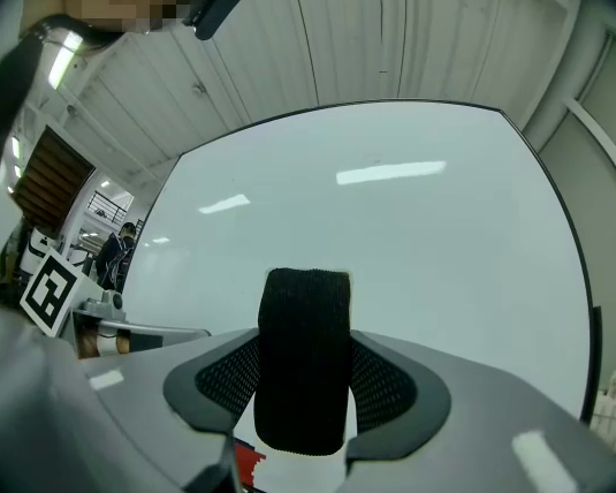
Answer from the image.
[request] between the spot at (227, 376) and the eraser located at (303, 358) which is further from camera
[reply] Farther: the eraser located at (303, 358)
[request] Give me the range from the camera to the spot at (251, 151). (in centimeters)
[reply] It's about 41.1 cm away.
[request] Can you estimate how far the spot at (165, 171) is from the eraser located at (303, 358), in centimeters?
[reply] Approximately 305.0 cm.
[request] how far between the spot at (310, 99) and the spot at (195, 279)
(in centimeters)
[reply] They're about 170.0 cm apart.
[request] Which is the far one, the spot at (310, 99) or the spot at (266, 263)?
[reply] It would be the spot at (310, 99).
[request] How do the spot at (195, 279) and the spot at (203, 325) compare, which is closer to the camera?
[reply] It looks like the spot at (203, 325) is nearer.
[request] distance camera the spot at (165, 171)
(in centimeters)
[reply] Roughly 200.2 cm from the viewpoint.
